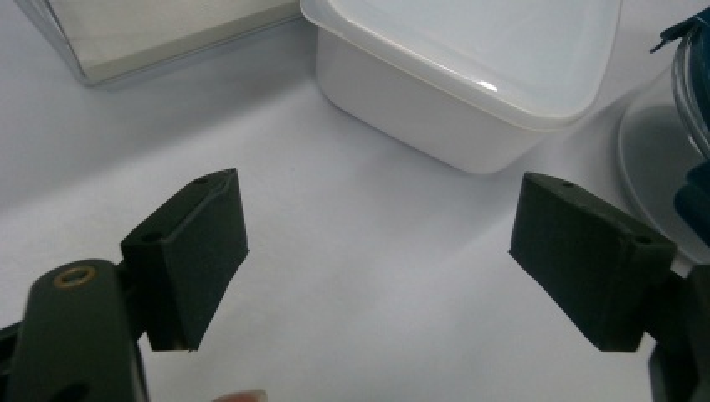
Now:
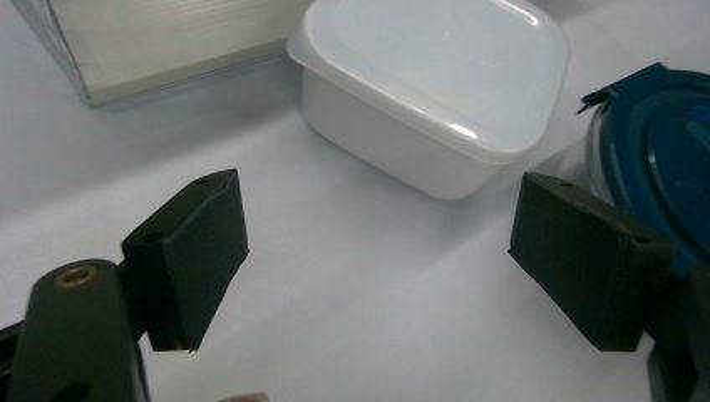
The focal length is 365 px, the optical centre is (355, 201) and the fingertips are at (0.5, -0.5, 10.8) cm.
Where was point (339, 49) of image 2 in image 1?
[360, 5]
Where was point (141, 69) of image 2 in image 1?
[139, 41]
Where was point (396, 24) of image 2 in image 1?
out of view
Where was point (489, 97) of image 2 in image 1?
[530, 54]
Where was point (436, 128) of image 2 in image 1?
[471, 91]
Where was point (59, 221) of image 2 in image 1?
[62, 212]
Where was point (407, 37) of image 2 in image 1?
out of view
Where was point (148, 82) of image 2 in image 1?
[147, 56]
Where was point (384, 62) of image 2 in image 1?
[411, 18]
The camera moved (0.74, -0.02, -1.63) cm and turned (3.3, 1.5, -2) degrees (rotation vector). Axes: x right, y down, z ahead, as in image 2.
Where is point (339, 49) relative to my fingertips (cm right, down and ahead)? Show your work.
Match in image 1: (360, 5)
Lens distortion: small
With the camera's turn undone = (360, 5) rotated by (-3.3, -1.5, 2) degrees = (357, 31)
Parallax in x = 357 - 339 = 18 px
Pixels from centre = 357 - 355 = 2 px
Depth = (focal length · move right - pixels from centre · move ahead) / parallax = (365 · 0.74 - 2 · (-1.63)) / 18 = (270.1 - (-3.26)) / 18 = 273.36 / 18 = 15.2 cm
Right of the camera = (x - centre x) · depth / focal length = (339 - 355) · 15.2 / 365 = -0.7 cm
Down from the camera = (y - centre y) · depth / focal length = (49 - 201) · 15.2 / 365 = -6.3 cm
Offset = (right, down, depth) - fingertips = (-0.7, -6.3, 15.2) - (0.5, -0.5, 10.8) = (-1.2, -5.8, 4.4) cm
Between the fingers? no
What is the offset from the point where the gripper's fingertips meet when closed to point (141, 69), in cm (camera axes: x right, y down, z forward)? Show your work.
Match in image 1: (139, 41)
Lens distortion: small
With the camera's turn undone = (139, 41) rotated by (-3.3, -1.5, 2) degrees = (137, 56)
Parallax in y = 56 - 69 = -13 px
Pixels from centre = 56 - 201 = -145 px
Depth = (focal length · move down - pixels from centre · move ahead) / parallax = (365 · (-0.02) - (-145) · (-1.63)) / (-13) = (-7.3 - 236.35) / (-13) = -243.65 / (-13) = 18.7 cm
Right of the camera = (x - centre x) · depth / focal length = (141 - 355) · 18.7 / 365 = -11.0 cm
Down from the camera = (y - centre y) · depth / focal length = (69 - 201) · 18.7 / 365 = -6.8 cm
Offset = (right, down, depth) - fingertips = (-11.0, -6.8, 18.7) - (0.5, -0.5, 10.8) = (-11.5, -6.3, 7.9) cm
Between the fingers? no
